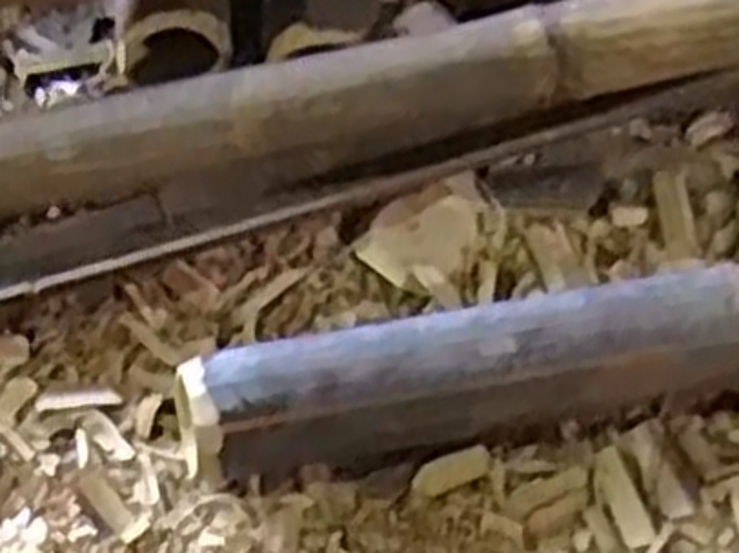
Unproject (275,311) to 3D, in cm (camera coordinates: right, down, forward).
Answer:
(-4.4, 1.7, 64.8)

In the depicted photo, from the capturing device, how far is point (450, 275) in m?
0.66

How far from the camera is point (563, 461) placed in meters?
0.62

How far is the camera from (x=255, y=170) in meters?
0.65

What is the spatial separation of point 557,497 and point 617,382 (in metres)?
0.06

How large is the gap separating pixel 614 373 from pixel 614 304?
0.03m

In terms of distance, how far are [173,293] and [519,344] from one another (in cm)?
16.7

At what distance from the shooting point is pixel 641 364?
60.3 cm

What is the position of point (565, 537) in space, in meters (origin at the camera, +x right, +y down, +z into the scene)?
(0.085, 0.114, 0.601)

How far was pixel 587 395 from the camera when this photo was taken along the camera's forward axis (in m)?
0.60

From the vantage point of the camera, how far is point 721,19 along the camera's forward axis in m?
0.65

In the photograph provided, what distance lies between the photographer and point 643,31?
64.5 cm

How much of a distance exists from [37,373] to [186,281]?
0.09m

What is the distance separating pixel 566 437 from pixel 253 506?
147 mm

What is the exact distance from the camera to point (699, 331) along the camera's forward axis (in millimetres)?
606

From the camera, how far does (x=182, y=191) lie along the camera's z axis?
649mm

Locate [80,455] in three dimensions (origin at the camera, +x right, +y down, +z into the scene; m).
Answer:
(-0.129, 0.080, 0.599)
